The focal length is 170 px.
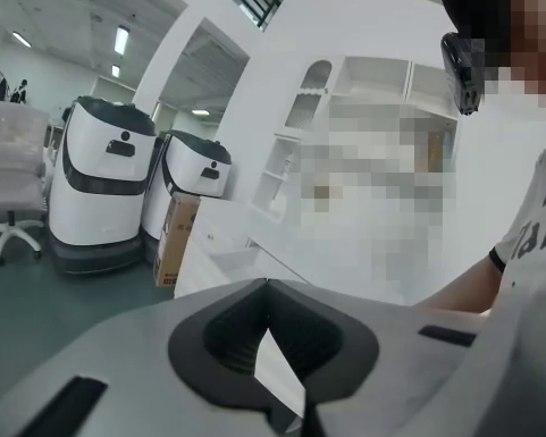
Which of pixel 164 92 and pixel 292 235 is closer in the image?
pixel 292 235

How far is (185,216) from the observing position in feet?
3.186

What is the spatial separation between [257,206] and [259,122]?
2.865 ft

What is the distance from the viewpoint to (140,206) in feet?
3.338

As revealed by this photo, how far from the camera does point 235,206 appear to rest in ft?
3.219

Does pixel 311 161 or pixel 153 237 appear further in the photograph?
pixel 153 237

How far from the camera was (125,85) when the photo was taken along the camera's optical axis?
130.31 inches

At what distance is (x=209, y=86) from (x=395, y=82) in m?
3.930

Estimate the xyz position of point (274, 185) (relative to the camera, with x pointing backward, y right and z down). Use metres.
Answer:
(-1.244, 0.009, -0.243)

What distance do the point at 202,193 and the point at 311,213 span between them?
0.847 meters

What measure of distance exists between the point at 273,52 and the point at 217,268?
2.235 m

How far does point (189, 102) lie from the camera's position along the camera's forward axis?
4368mm

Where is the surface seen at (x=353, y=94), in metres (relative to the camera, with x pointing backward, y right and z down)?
(-0.974, 0.590, -0.869)

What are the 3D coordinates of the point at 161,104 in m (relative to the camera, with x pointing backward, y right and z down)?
(-4.822, -4.171, -4.148)

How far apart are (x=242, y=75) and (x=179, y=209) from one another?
1.889 metres

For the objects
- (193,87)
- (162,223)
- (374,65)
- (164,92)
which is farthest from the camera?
(164,92)

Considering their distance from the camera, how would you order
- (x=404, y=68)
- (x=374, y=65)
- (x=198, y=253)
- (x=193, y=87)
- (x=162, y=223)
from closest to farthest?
(x=198, y=253), (x=404, y=68), (x=374, y=65), (x=162, y=223), (x=193, y=87)

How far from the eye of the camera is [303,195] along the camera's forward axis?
1035 millimetres

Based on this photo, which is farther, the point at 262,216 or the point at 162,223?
the point at 162,223

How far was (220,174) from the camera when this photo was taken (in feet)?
4.375

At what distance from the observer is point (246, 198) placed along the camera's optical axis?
1503 millimetres

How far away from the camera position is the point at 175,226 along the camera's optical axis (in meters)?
0.956

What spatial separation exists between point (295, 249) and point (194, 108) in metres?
6.000
